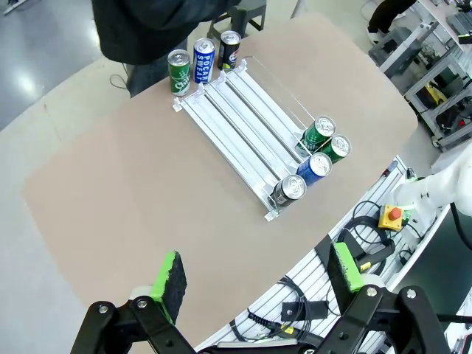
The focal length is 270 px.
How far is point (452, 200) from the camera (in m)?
0.64
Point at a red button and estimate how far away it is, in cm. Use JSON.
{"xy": [395, 214], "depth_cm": 75.0}
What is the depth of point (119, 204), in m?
0.59
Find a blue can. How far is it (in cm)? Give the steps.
Location: (317, 167)
Opposite edges: (308, 159), (322, 177)
Size in the image = sqrt((322 - 308)^2 + (177 - 159)^2) = 23 px
Actual size: about 4.7 cm
Distance = focal length * actual size / size in the image = 270 * 4.7 / 23 = 55.2 cm
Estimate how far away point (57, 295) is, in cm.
122.0
